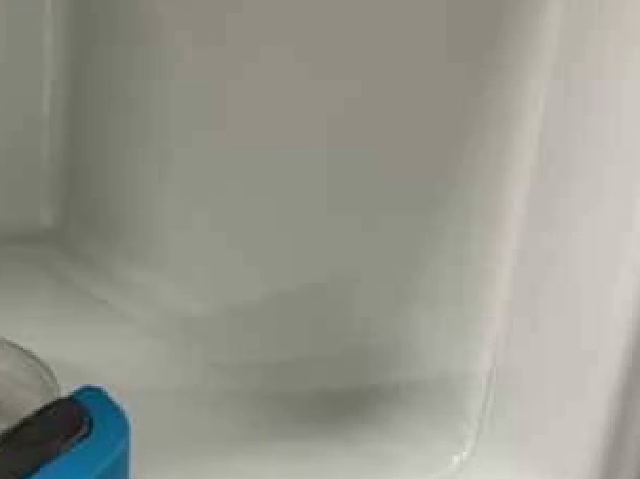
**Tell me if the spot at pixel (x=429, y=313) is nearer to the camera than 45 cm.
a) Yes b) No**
a) Yes

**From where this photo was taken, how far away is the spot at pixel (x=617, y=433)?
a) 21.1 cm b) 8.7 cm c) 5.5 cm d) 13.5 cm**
a) 21.1 cm

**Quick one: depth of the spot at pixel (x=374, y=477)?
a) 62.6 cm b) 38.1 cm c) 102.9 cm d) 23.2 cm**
d) 23.2 cm

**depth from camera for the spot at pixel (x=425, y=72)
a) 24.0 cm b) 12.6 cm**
a) 24.0 cm

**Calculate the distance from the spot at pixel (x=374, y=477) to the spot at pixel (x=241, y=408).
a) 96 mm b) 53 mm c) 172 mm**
b) 53 mm

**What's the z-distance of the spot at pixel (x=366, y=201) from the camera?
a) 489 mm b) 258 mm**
b) 258 mm

